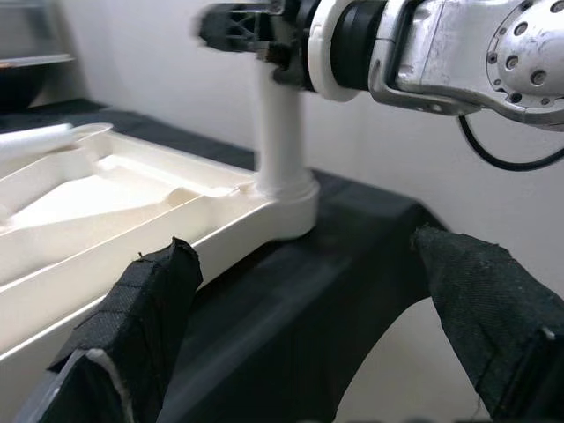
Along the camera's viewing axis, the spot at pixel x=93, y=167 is 0.439 m out.
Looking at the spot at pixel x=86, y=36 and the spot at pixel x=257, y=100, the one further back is the spot at pixel x=86, y=36.
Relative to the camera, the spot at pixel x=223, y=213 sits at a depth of 0.318 m.
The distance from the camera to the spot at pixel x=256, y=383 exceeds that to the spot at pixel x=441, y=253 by 0.122 m.
